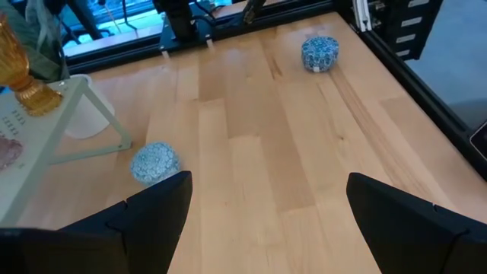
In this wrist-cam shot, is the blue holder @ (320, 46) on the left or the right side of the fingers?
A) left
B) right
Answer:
B
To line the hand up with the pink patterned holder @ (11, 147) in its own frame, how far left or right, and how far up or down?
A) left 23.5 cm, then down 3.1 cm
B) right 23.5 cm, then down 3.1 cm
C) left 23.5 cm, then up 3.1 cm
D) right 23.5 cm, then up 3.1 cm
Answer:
A
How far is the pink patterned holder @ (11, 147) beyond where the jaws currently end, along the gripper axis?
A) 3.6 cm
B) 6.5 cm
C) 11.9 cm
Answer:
C
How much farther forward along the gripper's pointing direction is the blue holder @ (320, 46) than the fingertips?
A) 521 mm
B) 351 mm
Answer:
B
